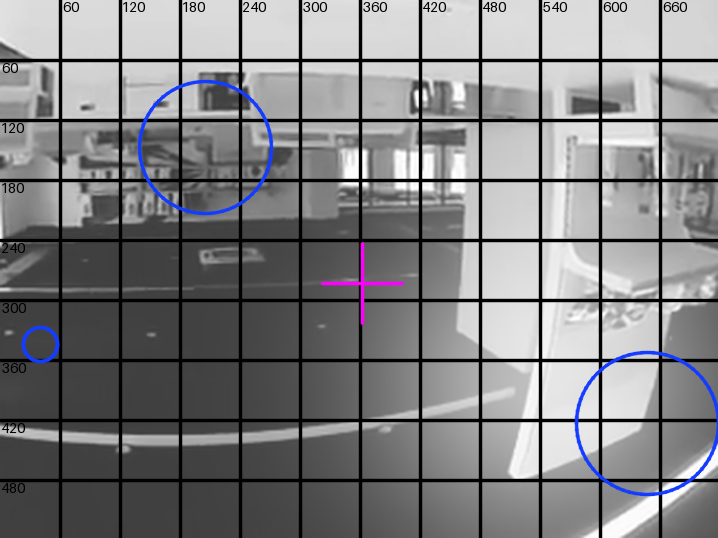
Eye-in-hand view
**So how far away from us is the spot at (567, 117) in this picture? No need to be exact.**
4 feet

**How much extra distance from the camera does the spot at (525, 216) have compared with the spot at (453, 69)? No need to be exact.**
7 feet

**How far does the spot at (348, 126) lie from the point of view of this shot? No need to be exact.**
4 feet

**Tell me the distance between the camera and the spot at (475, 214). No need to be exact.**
12 feet

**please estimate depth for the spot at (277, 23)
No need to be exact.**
2 feet

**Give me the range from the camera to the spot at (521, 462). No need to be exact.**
5 feet

